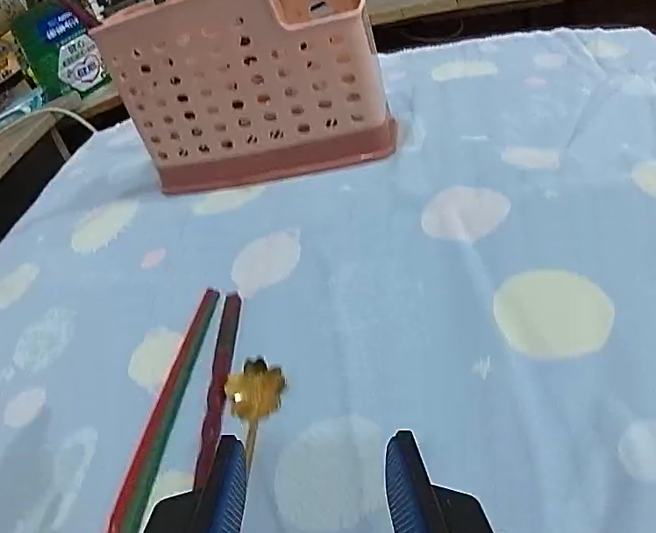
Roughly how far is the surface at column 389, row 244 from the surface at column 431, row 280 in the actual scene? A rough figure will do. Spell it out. Thirty-nine millimetres
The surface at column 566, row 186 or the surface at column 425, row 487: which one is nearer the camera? The surface at column 425, row 487
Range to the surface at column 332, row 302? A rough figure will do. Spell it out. Two hundred sixty-two millimetres
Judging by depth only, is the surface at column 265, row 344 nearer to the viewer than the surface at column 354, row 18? Yes
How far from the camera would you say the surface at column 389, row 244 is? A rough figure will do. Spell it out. Two hundred eighty-five millimetres
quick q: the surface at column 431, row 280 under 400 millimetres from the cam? Yes
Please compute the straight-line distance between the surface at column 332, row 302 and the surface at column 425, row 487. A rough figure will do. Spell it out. One hundred seventy-two millimetres
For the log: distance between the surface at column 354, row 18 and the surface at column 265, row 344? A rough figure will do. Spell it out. Two hundred six millimetres
